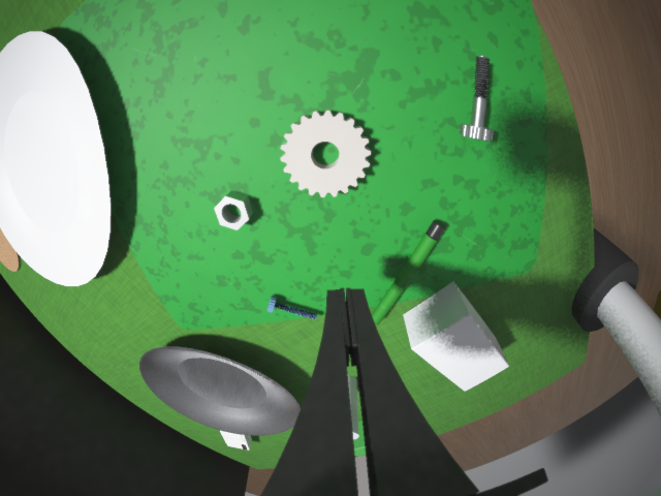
how much distance between gripper fingers and the plate near (218,392)
Give it in millimetres. A rough figure will do. Number only.
Answer: 231
how far to the bolt near (478,103) from the fingertips
Give it in millimetres. A rough figure will do. Number only.
Answer: 124
Give the straight-line distance between the plate near (51,162) and the tool tip. Give it in millimetres. A rough figure will do. Number only.
Answer: 248
how far do the fingers have to go forward to get to the pen
Give it in millimetres. A rough figure will do. Number only.
Answer: 35
